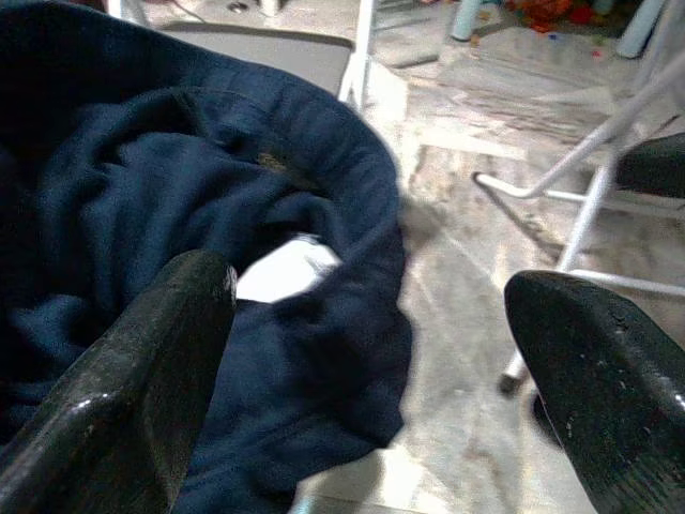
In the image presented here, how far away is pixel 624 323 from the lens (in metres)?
0.07

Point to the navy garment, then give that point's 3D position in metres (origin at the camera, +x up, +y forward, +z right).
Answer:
(161,214), at (0.016, 0.158, -0.069)

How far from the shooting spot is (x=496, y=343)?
2.653 ft

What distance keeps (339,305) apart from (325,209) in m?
0.06

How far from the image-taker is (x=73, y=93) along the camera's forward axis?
0.18 meters

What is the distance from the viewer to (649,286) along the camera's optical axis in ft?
2.47

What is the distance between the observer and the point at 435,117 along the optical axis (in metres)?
1.23

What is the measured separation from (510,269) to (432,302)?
0.646 feet

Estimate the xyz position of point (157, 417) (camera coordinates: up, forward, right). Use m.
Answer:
(-0.023, 0.061, -0.027)

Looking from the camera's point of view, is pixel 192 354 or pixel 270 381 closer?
pixel 192 354

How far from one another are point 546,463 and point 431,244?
0.46 m

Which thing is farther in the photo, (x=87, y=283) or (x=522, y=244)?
(x=522, y=244)

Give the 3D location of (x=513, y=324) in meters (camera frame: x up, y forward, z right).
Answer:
(-0.016, 0.101, 0.039)

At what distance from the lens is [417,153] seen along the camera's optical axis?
1.13m

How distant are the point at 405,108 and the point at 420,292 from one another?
2.078 ft

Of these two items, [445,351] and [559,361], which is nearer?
[559,361]

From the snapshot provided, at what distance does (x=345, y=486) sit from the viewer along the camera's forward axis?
647 millimetres

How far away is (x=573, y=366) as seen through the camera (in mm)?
75
